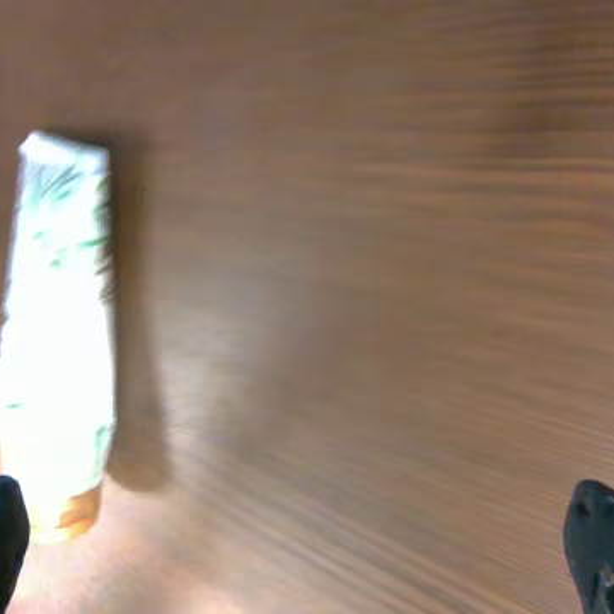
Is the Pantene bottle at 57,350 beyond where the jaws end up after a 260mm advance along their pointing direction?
no
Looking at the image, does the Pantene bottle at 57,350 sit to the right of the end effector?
no
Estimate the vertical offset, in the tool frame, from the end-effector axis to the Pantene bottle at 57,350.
down: 64mm
